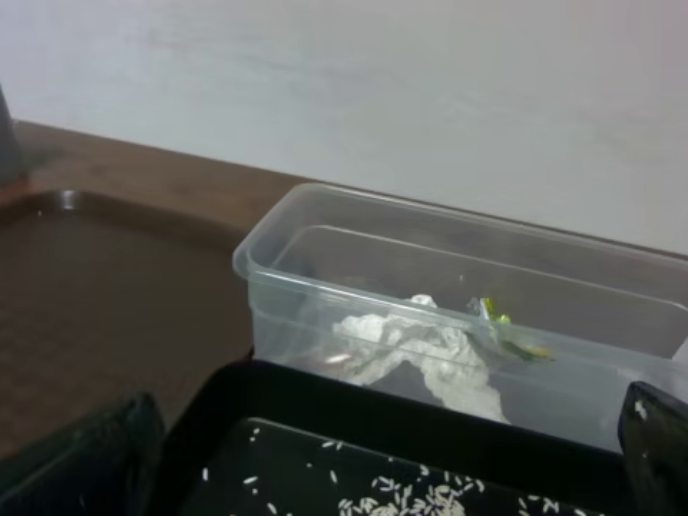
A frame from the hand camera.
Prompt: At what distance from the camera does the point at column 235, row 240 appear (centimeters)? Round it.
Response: Around 46 cm.

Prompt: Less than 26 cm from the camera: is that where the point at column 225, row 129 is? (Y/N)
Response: N

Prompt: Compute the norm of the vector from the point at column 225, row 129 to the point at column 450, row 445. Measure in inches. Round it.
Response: I get 20 in.

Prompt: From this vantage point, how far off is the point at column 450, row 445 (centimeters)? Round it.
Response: Roughly 26 cm from the viewpoint.

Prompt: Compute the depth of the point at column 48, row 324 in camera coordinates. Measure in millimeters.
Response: About 345 mm.

